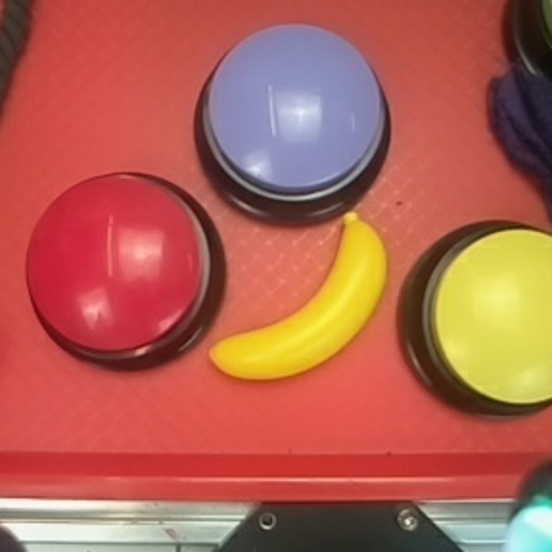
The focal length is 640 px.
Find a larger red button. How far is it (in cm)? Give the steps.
Position in the image: (117, 261)
Endpoints: (81, 185), (166, 356)
Apparent size = √((166 − 81)² + (356 − 185)²) = 191 px
True size ≈ 7.7 cm
Depth = focal length × true size / apparent size = 640 × 7.7 / 191 = 25.8 cm
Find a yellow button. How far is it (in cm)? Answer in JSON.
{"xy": [518, 315], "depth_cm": 24.6}
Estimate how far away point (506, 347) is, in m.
0.246
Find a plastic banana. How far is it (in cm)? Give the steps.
Position in the image: (309, 315)
Endpoints: (245, 380), (382, 244)
Apparent size = √((382 − 245)² + (380 − 244)²) = 193 px
True size ≈ 8.1 cm
Depth = focal length × true size / apparent size = 640 × 8.1 / 193 = 26.9 cm
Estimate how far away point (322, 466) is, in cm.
27.3
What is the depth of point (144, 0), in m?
0.289
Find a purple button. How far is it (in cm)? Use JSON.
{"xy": [294, 112], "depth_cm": 25.1}
